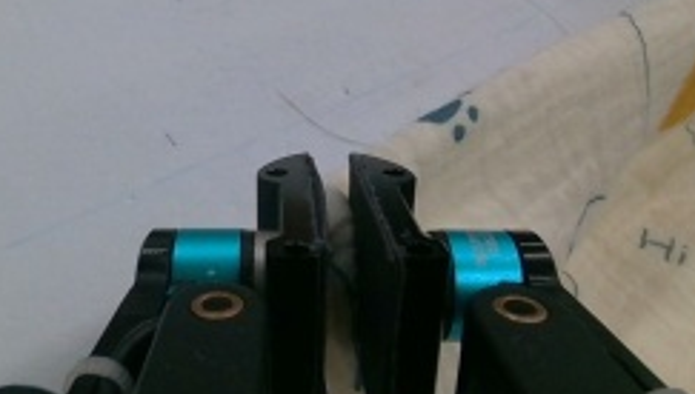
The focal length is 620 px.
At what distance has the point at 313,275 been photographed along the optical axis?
0.257 feet

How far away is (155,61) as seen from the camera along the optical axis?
0.195 metres

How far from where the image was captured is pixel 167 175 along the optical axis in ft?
0.552

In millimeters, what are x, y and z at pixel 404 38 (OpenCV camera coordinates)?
(21, -62, 243)

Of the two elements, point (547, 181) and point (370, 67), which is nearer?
point (547, 181)

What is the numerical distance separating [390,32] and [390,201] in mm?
166

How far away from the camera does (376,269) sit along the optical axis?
0.086 m

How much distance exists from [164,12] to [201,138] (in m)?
0.062

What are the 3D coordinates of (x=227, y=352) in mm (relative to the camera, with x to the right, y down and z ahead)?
(-12, 15, 61)

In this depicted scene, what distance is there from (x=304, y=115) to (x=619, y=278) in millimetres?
104

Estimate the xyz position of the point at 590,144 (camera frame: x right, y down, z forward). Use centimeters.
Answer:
(6.2, -1.4, 17.0)

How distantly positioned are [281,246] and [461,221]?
0.236ft

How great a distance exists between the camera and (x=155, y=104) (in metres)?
0.183

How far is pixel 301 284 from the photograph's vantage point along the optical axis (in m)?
0.078

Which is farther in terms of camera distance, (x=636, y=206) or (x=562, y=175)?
(x=636, y=206)

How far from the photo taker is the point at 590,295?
7.20 inches

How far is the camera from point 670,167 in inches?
8.82

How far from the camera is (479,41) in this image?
0.839 feet

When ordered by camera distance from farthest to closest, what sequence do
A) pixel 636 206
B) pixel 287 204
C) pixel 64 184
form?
pixel 636 206, pixel 64 184, pixel 287 204

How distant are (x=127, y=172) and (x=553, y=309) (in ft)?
0.411

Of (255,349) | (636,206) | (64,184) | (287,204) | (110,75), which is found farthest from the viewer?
(636,206)

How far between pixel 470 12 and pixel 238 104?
0.408 feet

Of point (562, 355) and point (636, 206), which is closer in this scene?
point (562, 355)
